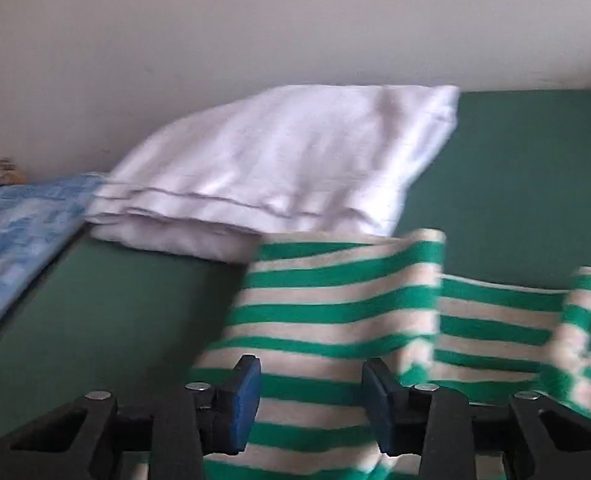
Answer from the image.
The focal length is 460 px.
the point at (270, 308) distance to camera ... 19.9 centimetres
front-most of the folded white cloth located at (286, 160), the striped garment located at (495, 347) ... the striped garment
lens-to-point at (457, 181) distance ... 25.1 centimetres
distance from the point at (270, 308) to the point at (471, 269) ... 9.3 centimetres
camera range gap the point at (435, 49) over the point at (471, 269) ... 11.8 centimetres
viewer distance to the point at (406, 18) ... 31.0 centimetres
